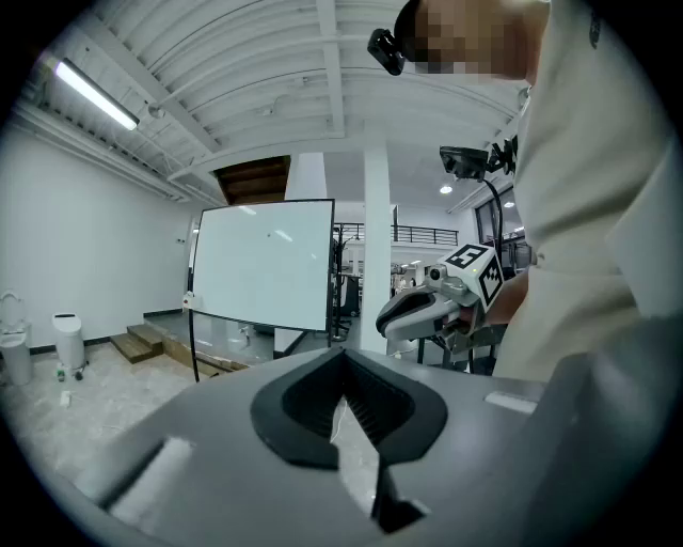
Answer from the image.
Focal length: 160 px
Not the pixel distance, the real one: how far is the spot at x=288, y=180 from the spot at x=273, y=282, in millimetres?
about 1304 mm
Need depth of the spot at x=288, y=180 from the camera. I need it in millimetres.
about 1669 mm
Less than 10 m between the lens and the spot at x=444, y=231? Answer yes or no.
yes
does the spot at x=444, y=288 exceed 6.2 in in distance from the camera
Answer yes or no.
yes
